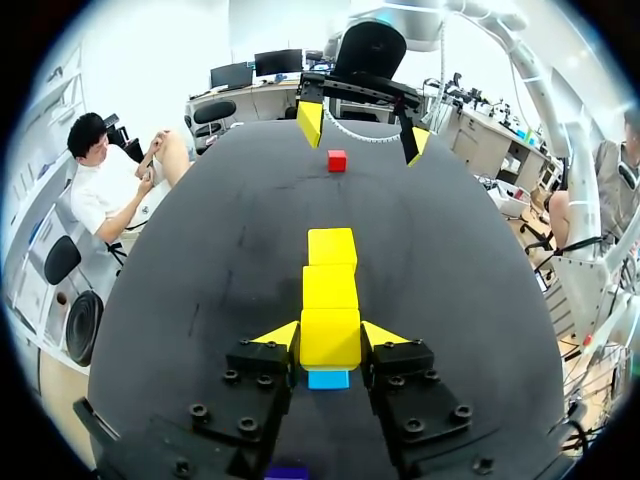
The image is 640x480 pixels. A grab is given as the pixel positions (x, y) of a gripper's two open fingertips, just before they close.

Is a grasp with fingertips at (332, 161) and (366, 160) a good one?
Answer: No

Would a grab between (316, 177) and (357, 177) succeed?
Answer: No

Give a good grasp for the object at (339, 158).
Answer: [[317, 167], [354, 166]]

